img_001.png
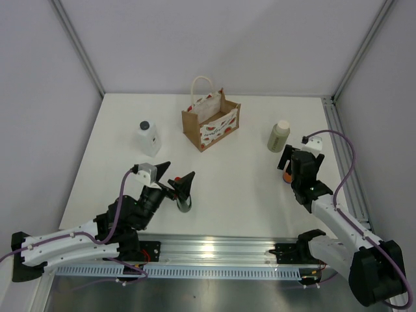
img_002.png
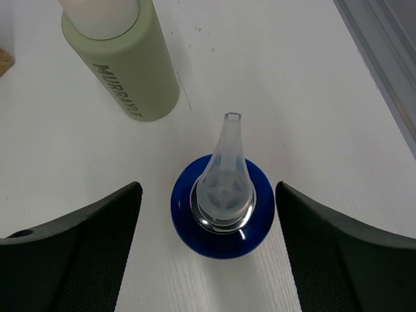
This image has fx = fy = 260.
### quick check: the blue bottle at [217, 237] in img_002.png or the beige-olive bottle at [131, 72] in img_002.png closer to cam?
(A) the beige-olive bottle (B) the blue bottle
B

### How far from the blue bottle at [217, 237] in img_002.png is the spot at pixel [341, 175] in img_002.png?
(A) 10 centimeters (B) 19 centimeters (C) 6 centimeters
B

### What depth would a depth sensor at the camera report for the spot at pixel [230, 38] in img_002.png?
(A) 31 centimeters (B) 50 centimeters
A

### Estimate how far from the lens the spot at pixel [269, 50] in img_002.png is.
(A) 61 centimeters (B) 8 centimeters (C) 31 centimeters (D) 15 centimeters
C

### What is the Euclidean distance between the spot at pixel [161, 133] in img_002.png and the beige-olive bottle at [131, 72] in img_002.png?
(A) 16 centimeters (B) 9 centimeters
B

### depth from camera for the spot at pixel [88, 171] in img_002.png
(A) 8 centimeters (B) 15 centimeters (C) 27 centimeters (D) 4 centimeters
C

